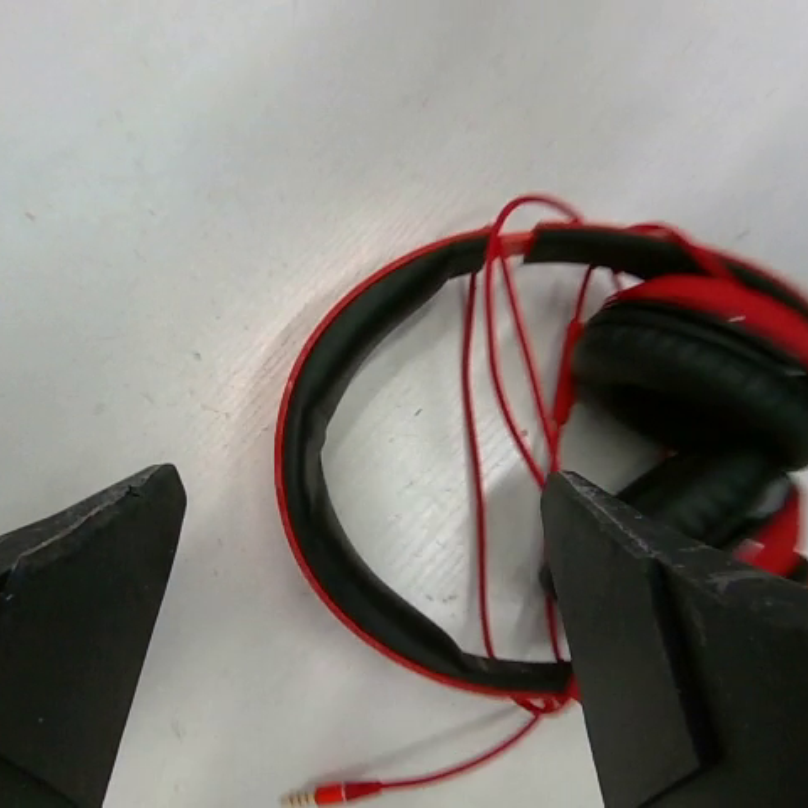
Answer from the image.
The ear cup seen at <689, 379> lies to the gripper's right.
